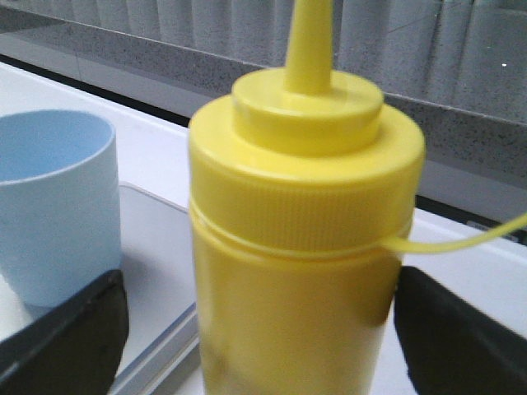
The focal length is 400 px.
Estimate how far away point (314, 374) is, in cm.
10.8
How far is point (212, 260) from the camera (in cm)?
10.2
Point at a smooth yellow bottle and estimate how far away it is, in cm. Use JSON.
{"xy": [306, 166], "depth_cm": 8.6}
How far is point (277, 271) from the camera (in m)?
0.091
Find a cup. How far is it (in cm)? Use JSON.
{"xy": [59, 184], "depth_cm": 16.9}
